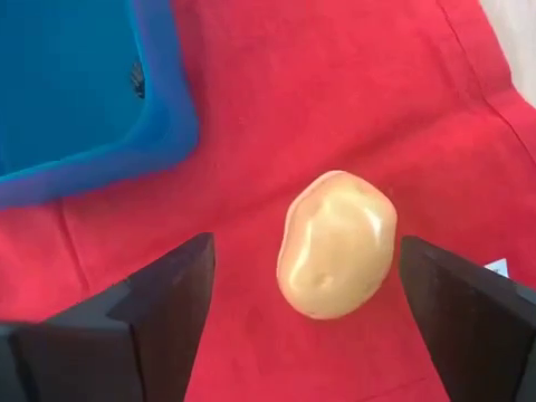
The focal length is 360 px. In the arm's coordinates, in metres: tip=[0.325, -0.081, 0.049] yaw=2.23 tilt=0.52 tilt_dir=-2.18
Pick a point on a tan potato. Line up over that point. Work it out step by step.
Tan potato: at (340, 225)
Spot straight below the gripper: (313, 259)
Error right in the image ≈ 0.011 m
Error up in the image ≈ 0.012 m
Image right, in the arm's axes = (cos(yaw), sin(yaw)) = (cos(2.23), sin(2.23)) = (-0.612, 0.790)
Image up, in the arm's axes = (-sin(yaw), cos(yaw)) = (-0.790, -0.612)
Move = error right · image right + error up · image up = 0.011 · (-0.612, 0.790) + 0.012 · (-0.790, -0.612) = (-0.016, 0.001) m
Goal = tip + move = (0.325, -0.081) + (-0.016, 0.001) = (0.309, -0.080) m
Length of the move = √((-0.016)² + 0.001²) = 0.016 m
Lined up to begin with (within 0.02 m)? 0.016 < 0.02, so yes
